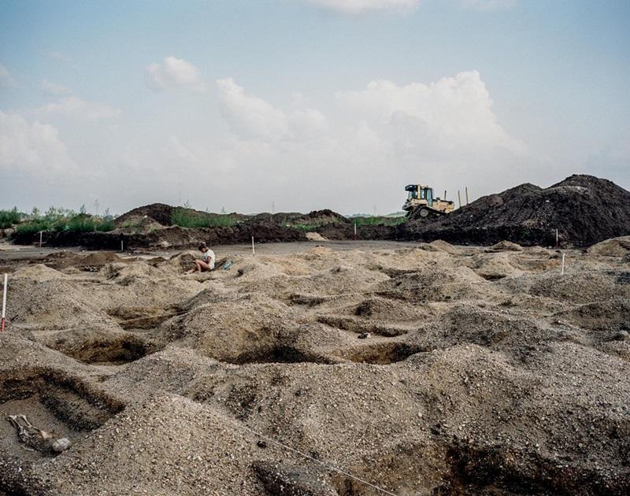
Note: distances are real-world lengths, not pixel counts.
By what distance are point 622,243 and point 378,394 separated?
1634cm

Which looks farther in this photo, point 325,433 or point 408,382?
point 408,382

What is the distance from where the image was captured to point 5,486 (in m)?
3.33

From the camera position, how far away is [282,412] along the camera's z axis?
434 cm

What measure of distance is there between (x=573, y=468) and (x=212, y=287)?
24.9 feet

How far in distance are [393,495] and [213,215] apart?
31.6 meters

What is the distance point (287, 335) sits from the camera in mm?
7020

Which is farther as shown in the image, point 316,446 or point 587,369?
point 587,369

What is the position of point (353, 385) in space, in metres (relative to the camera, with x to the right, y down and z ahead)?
(0.31, 1.08, 4.64)

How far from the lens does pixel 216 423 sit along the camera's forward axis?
4.04m

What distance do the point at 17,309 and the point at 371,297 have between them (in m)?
5.28

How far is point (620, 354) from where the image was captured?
5.77 m

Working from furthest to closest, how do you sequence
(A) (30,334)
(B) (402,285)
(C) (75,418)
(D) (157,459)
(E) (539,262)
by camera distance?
1. (E) (539,262)
2. (B) (402,285)
3. (A) (30,334)
4. (C) (75,418)
5. (D) (157,459)

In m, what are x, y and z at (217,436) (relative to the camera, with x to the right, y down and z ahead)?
(-0.64, 1.25, 3.90)

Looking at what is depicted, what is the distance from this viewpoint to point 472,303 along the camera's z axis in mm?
8820

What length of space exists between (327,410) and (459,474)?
101cm

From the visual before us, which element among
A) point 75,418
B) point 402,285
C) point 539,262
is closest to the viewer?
point 75,418

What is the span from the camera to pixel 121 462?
11.5 feet

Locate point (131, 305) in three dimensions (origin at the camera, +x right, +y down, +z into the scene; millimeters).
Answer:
(-3076, 955, 9852)

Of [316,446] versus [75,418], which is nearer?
[316,446]

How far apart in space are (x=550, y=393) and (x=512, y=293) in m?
5.22

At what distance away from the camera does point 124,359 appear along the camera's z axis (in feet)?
23.0

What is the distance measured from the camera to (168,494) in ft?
10.8
